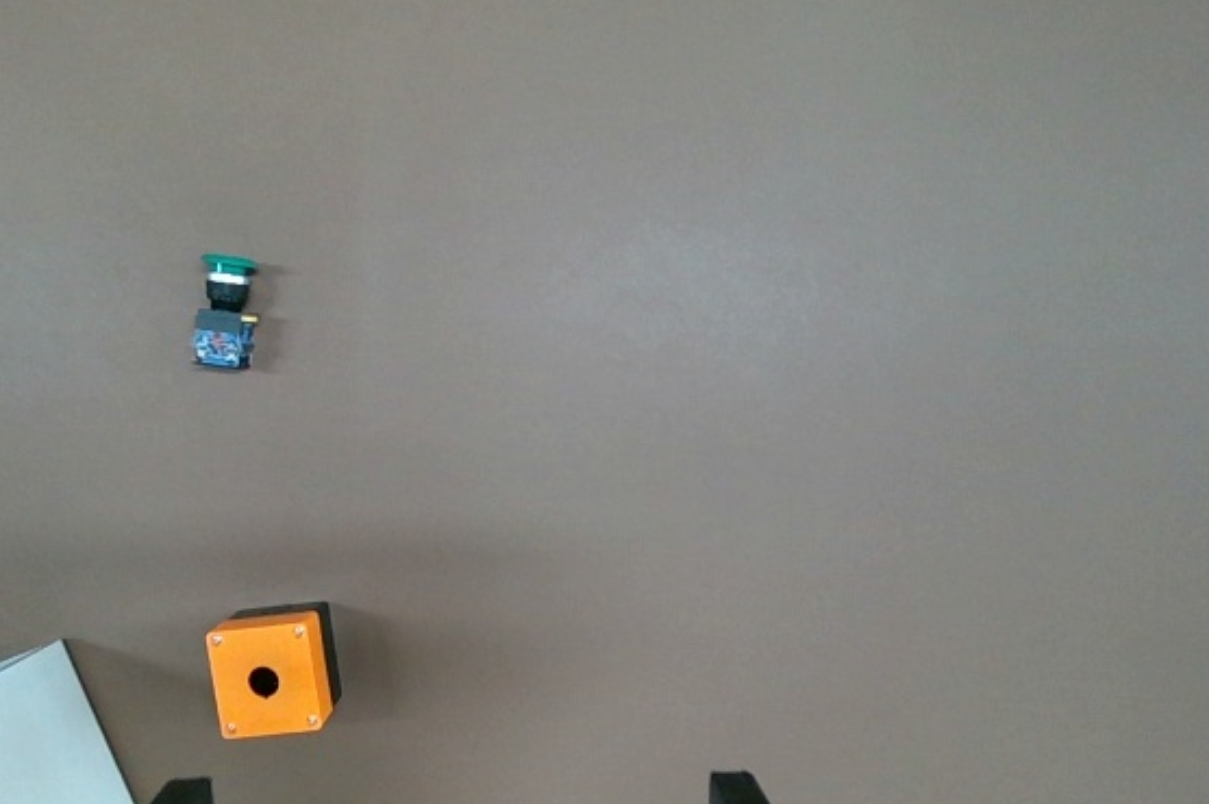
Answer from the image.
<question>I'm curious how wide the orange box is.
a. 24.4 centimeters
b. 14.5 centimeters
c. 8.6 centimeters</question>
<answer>c</answer>
